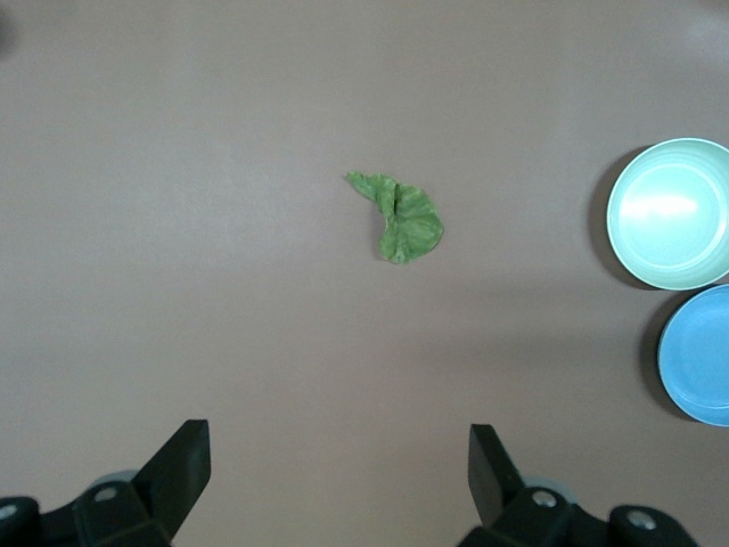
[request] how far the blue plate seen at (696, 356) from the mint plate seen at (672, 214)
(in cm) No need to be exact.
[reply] 20 centimeters
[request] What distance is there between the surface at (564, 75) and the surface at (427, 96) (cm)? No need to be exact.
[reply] 18 centimeters
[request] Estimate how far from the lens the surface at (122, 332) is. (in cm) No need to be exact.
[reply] 62 centimeters
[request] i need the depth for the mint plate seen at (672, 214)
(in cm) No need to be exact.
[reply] 58 centimeters
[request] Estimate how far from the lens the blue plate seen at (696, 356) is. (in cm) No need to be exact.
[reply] 60 centimeters
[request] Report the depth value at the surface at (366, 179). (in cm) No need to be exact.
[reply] 59 centimeters
